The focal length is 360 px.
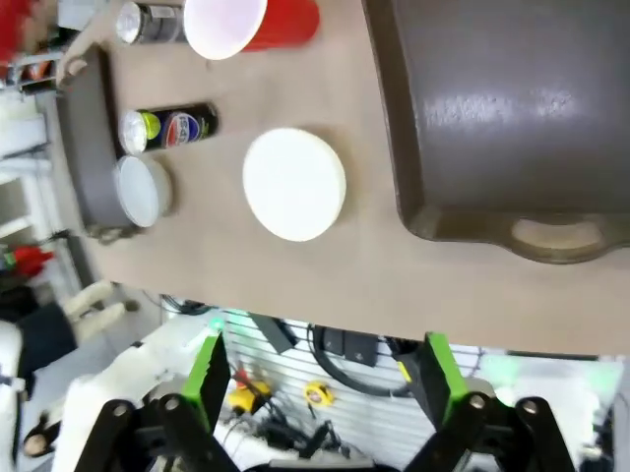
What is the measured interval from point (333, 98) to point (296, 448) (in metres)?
0.867

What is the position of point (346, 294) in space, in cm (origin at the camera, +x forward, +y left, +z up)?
(41.4, -3.2, -5.9)

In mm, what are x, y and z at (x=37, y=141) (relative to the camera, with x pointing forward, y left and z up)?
(2492, 2629, 957)

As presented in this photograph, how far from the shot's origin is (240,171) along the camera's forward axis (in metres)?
0.430

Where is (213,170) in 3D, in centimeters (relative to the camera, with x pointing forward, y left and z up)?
(45.4, 14.2, 9.7)

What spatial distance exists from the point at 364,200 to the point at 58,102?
74.4 centimetres

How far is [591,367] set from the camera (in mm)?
391

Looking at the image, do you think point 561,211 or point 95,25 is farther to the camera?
point 95,25

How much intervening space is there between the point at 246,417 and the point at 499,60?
0.903 metres

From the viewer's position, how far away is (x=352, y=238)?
382 mm

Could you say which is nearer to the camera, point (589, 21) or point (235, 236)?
point (589, 21)

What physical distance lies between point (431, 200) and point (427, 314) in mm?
127

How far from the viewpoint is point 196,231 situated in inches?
20.39

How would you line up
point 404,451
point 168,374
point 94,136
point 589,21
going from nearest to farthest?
point 589,21 → point 94,136 → point 404,451 → point 168,374

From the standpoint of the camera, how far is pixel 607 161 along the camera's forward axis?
0.722 ft

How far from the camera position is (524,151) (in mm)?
259

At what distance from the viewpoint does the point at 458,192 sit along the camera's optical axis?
0.995 feet

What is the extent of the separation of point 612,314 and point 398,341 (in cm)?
33.6

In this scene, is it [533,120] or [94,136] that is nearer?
[533,120]

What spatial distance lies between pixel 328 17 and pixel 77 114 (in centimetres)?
59.3

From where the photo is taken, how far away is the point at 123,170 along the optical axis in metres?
0.491

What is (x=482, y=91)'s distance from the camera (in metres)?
0.258

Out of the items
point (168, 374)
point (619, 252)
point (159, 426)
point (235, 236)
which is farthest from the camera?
point (168, 374)
